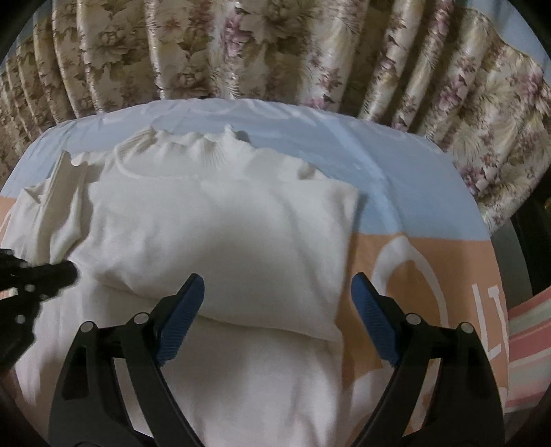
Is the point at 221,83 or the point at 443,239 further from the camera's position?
the point at 221,83

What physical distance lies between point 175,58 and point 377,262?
1.996ft

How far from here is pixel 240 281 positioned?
14.9cm

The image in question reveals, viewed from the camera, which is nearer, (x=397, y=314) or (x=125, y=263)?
(x=397, y=314)

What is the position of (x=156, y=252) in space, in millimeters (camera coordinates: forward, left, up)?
(155, 98, -27)

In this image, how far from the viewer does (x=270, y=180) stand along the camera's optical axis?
0.199 metres

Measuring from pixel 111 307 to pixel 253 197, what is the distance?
160mm

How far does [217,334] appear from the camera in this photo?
5.03 inches

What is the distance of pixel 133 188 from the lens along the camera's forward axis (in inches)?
7.47

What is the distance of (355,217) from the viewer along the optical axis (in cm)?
20.3

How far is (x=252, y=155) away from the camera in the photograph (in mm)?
214

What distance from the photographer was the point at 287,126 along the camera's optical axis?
0.908ft

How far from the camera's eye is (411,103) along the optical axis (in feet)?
1.270

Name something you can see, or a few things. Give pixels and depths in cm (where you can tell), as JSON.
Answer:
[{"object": "bedspread", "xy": [385, 275], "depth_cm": 16.9}, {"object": "pink striped cloth", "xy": [527, 326]}]

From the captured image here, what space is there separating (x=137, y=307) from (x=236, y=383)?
0.092m

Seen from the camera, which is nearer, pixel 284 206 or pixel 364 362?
pixel 364 362

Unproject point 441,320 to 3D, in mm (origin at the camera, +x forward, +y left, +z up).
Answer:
(144, -163, -99)

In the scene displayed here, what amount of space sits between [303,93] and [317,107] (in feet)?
0.204
